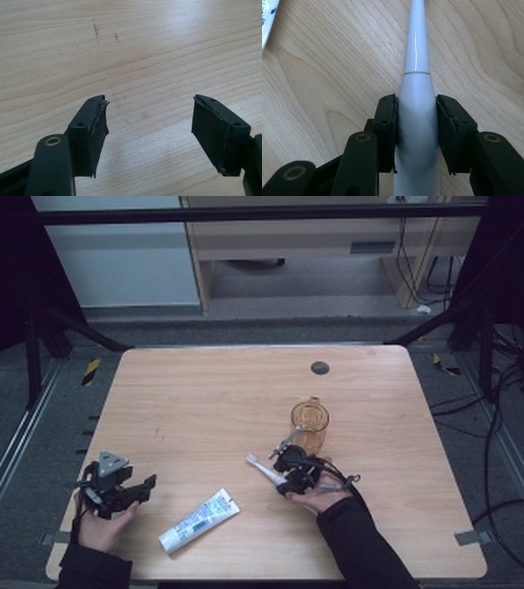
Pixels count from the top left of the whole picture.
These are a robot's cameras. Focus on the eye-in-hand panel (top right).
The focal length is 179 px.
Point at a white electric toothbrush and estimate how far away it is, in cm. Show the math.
Position in the image: (416, 85)
Opposite edges: (399, 97), (435, 97)
Apparent size = 435 - 399 = 36 px
True size ≈ 1.8 cm
Depth = focal length × true size / apparent size = 179 × 1.8 / 36 = 8.9 cm
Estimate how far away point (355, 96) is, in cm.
11.5
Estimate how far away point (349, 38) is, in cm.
11.9
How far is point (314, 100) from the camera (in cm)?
11.6
